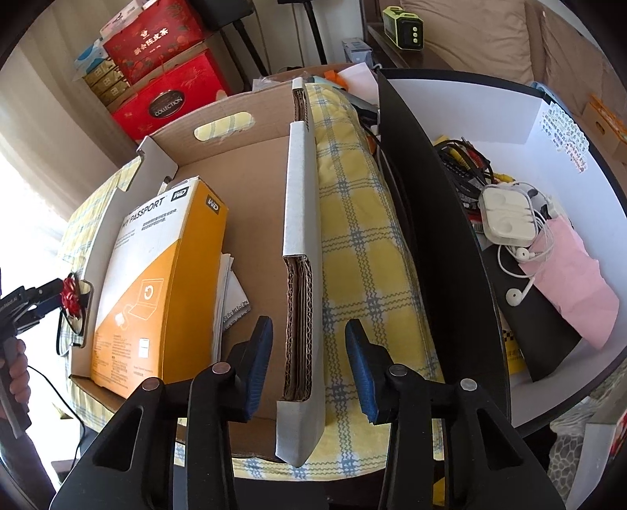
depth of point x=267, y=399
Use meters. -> 0.128
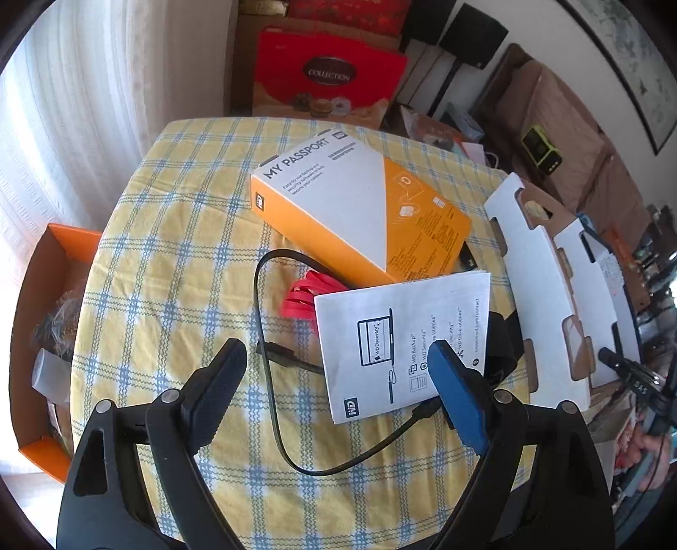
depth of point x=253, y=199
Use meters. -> 0.174
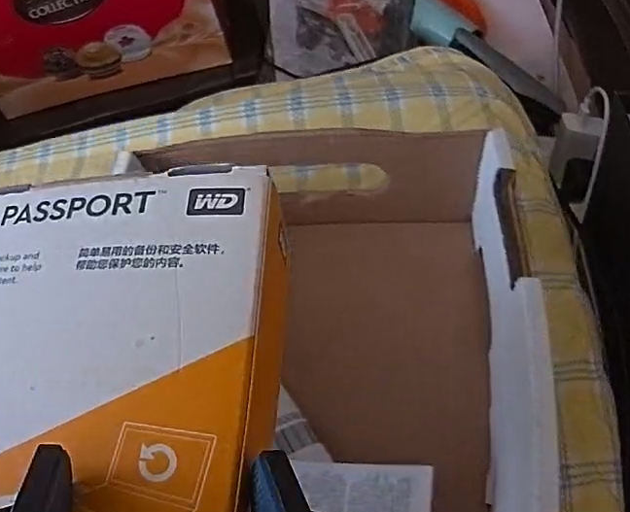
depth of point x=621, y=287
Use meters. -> 0.309
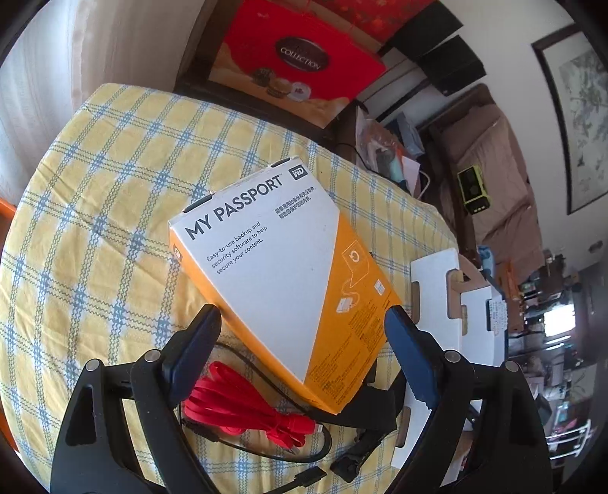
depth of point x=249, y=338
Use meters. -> 0.114
